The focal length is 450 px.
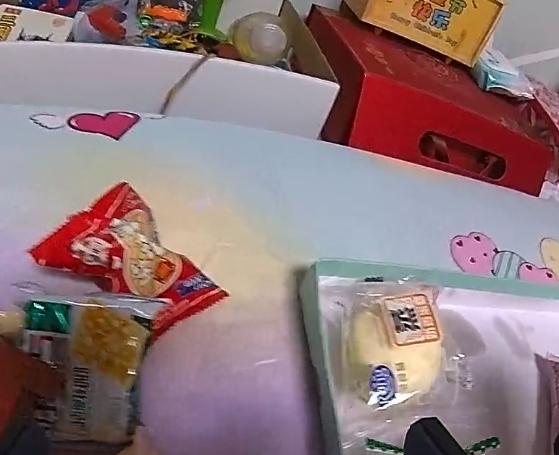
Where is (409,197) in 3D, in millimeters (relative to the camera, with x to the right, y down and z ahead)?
(116, -29, 388)

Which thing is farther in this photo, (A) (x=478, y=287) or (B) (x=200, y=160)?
(B) (x=200, y=160)

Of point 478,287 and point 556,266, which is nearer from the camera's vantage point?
point 478,287

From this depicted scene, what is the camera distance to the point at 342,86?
1.626ft

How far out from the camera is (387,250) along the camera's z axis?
324mm

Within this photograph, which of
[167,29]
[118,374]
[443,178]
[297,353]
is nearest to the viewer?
[118,374]

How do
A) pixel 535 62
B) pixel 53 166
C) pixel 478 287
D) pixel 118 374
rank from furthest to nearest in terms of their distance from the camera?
1. pixel 535 62
2. pixel 478 287
3. pixel 53 166
4. pixel 118 374

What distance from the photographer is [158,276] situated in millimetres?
209

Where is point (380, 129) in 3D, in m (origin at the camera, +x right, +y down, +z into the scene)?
(0.112, -0.110, 0.477)

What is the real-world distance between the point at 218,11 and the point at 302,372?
537 mm

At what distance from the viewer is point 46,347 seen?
0.508ft

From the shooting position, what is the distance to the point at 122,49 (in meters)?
0.347

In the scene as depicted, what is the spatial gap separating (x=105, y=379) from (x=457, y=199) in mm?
366

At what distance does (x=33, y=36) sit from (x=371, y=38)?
42.3 cm

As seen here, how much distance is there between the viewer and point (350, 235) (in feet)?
1.052

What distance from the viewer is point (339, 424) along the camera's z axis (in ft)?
0.602

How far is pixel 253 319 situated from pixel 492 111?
484mm

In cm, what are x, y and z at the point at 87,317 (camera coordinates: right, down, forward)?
(-7.6, 3.5, 16.3)

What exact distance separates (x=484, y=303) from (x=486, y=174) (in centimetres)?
29.3

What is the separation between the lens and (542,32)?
0.690 meters

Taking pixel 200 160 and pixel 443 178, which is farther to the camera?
pixel 443 178

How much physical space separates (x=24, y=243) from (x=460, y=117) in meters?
0.479

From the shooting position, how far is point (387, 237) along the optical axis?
1.098ft
